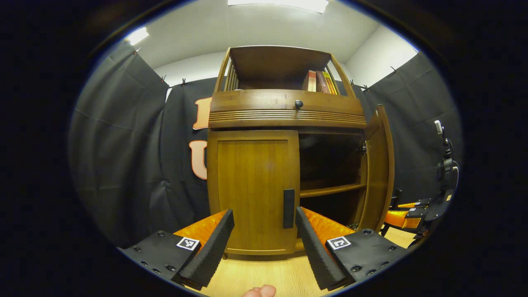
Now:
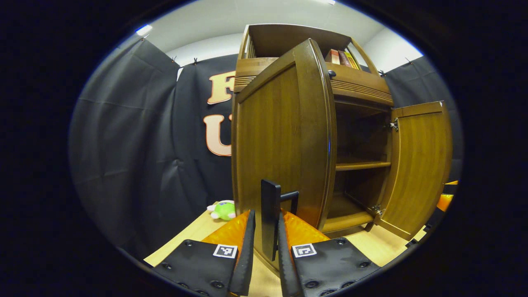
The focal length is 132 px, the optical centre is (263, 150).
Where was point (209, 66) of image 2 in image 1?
[196, 89]
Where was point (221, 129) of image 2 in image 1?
[205, 155]
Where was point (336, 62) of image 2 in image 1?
[312, 85]
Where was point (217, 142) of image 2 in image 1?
[201, 167]
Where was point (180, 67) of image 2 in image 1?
[169, 87]
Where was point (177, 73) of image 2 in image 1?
[166, 93]
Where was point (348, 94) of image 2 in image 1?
[313, 124]
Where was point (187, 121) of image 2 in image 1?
[174, 144]
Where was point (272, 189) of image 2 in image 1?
moved
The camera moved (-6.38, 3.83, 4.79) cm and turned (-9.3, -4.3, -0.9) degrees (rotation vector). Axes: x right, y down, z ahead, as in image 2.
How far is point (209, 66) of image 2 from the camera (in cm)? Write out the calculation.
Same point in image 1: (196, 89)
Lens distortion: too large to triangulate
Estimated depth ≈ 88.7 cm
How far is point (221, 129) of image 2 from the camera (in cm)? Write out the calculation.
Same point in image 1: (205, 155)
Lens distortion: small
With the camera's turn undone = (205, 155) rotated by (9.3, 4.3, 0.9) degrees = (216, 133)
Parallax in x = 216 - 221 = -5 px, too small to triangulate
Estimated depth ≈ 86.3 cm
